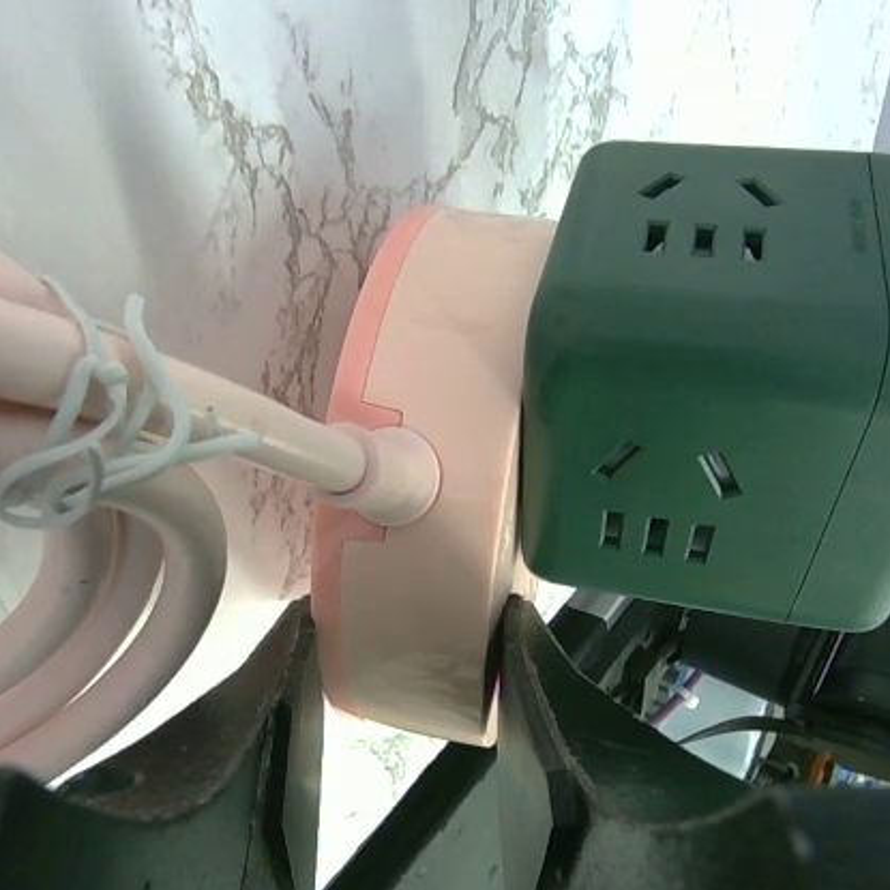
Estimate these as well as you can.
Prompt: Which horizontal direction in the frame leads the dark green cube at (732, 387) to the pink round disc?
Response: left

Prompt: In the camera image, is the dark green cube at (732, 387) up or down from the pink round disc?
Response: up

